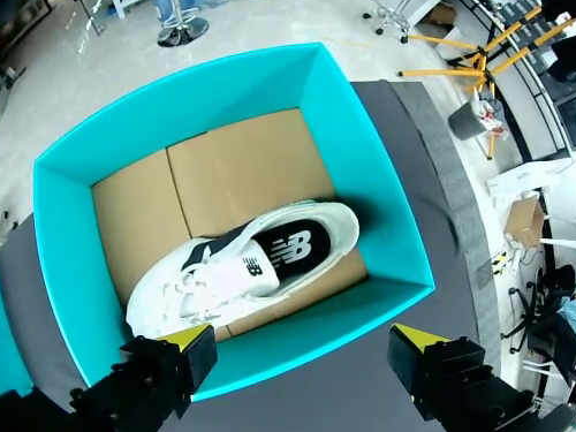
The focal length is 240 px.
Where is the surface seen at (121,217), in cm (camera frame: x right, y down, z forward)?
(-24.1, -0.5, 29.1)

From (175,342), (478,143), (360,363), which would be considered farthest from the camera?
(478,143)

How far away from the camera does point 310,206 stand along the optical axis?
0.763 ft

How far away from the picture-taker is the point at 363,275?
32.5 centimetres

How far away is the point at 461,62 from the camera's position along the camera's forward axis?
1542mm

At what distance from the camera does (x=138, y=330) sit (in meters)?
0.219

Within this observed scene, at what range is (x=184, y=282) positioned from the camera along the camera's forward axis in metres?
0.211

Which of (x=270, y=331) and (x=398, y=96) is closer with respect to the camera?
(x=270, y=331)

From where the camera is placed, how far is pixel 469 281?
36.4cm

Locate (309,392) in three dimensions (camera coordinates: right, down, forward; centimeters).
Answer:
(2.8, 26.4, 29.4)

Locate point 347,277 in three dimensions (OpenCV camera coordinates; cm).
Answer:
(8.2, 8.4, 32.1)

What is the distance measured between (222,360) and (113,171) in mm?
305

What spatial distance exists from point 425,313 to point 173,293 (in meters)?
0.382

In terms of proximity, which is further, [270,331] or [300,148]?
[300,148]

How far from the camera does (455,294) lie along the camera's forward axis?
355mm

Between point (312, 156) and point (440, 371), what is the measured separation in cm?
32.2

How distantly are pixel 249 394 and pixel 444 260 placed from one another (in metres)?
0.393

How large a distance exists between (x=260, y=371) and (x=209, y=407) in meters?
0.213

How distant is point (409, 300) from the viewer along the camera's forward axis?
19.4cm

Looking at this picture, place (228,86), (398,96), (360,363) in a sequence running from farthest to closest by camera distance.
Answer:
(398,96)
(360,363)
(228,86)

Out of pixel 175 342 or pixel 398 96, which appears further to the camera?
pixel 398 96

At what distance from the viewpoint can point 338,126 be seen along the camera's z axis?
271 mm

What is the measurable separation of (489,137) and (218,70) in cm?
223.6
